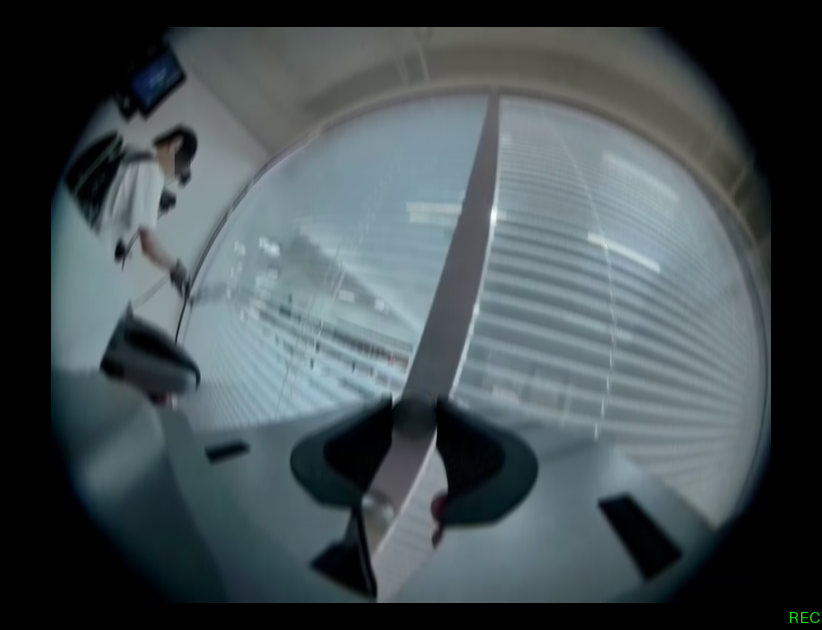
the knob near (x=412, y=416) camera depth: 10.2 centimeters
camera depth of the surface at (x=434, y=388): 11.1 centimeters
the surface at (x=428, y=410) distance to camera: 10.1 centimeters
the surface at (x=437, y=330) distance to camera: 12.0 centimeters
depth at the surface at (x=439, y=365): 11.6 centimeters
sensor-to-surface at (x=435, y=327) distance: 12.0 centimeters
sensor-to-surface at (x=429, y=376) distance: 11.4 centimeters
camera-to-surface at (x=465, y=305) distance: 12.1 centimeters
